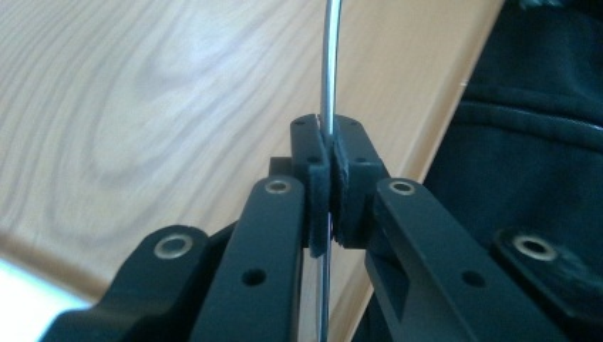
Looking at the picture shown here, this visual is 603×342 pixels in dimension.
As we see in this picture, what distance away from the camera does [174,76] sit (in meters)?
0.158

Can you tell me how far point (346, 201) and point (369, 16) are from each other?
0.148 metres

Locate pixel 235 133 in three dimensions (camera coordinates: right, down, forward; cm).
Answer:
(-3.4, -2.0, 16.1)

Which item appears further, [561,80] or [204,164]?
[561,80]

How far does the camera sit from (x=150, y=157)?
0.150m

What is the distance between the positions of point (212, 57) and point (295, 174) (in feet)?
0.355

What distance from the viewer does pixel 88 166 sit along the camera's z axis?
0.144m

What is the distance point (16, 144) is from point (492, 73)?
27.2 centimetres

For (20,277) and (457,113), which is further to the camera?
(457,113)

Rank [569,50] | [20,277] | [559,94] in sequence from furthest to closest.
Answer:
[569,50], [559,94], [20,277]

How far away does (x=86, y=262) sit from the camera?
0.453 ft

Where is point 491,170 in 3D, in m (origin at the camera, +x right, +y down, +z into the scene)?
(0.118, -0.001, 0.192)

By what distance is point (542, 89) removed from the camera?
0.190 m

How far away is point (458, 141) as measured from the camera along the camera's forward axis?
204mm

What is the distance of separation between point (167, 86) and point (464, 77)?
169 mm

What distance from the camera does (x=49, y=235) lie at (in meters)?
0.137

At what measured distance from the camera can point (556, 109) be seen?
6.98 inches

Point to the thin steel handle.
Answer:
(329, 64)
